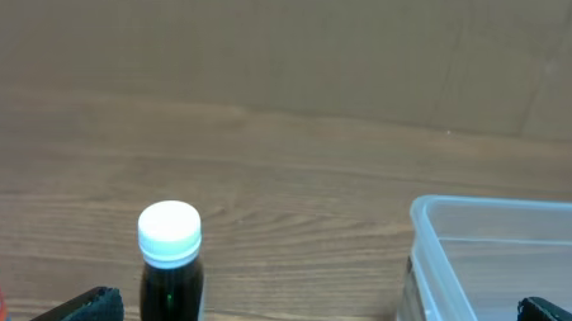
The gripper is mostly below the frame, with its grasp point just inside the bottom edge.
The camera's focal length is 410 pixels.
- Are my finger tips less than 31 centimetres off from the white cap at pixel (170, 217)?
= yes
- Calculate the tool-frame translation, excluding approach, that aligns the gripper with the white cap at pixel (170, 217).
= left 7.2 centimetres; down 4.0 centimetres
